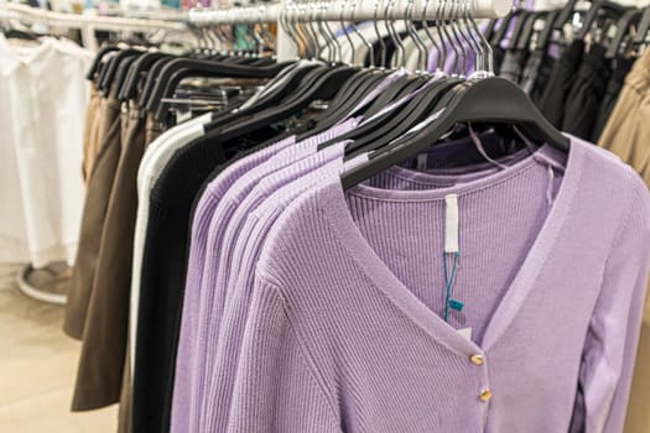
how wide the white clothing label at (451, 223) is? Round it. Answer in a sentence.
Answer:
From the image, the width of the white clothing label at (451, 223) is estimated at 2 centimetres.
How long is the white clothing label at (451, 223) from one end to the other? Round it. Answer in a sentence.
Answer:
Measured along its longest side, the white clothing label at (451, 223) is about 9 centimetres.
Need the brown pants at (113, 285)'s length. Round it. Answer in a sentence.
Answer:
The estimated length of the brown pants at (113, 285) is 63 centimetres.
